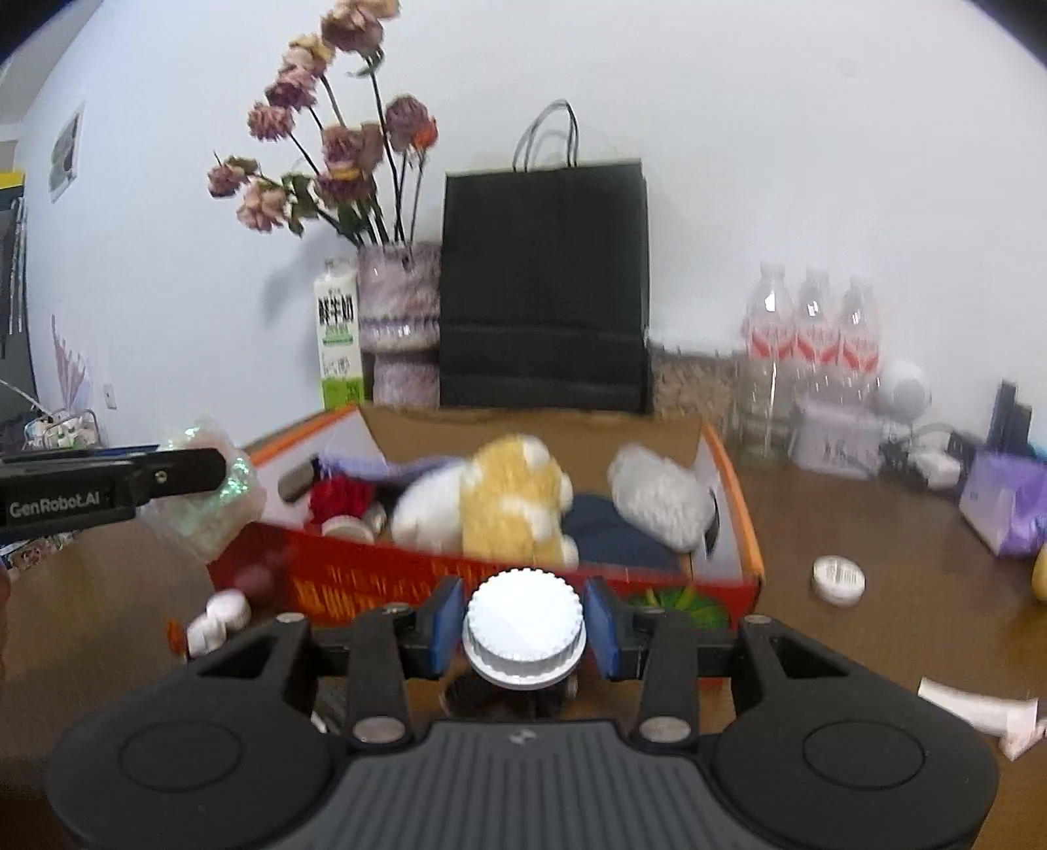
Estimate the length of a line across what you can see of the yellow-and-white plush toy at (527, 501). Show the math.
True size ≈ 6.8 cm
Edges: (460, 505), (571, 500)
Size in the image = √((571 - 460)² + (505 - 500)²) = 111 px
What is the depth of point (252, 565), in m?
0.254
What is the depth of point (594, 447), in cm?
41.3
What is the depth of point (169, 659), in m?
0.219
